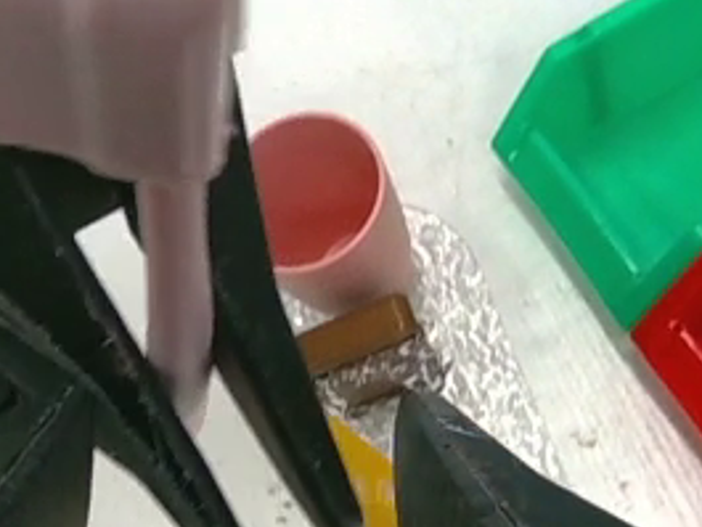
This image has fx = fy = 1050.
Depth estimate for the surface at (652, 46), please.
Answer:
20in
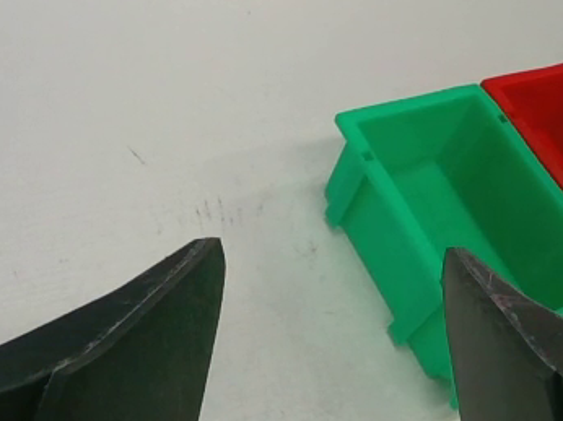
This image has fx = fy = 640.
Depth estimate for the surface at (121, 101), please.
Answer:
18in
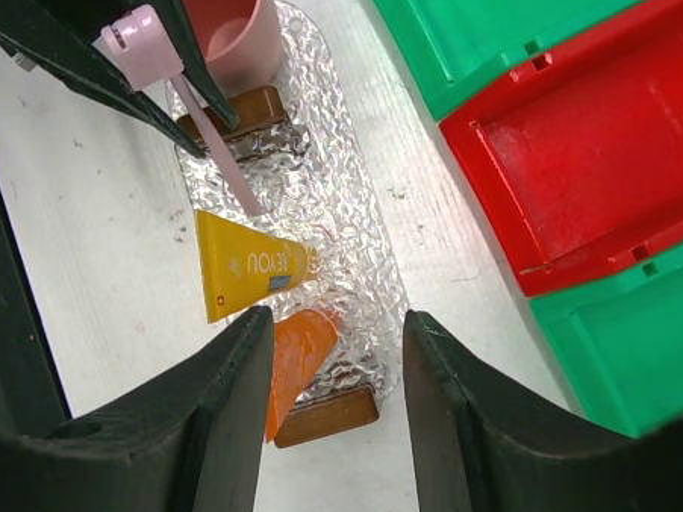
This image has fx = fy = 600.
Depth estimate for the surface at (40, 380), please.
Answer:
17in
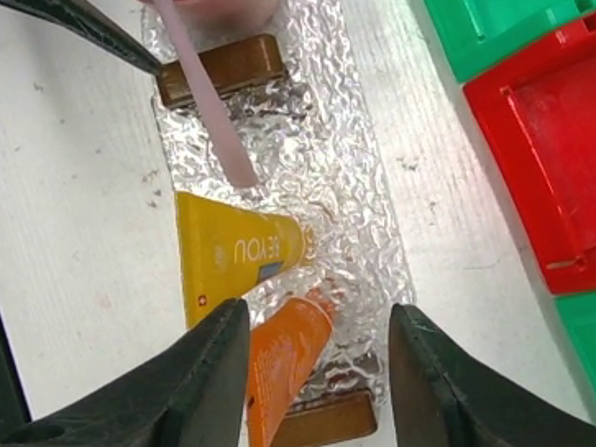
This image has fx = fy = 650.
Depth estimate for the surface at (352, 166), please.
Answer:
15in
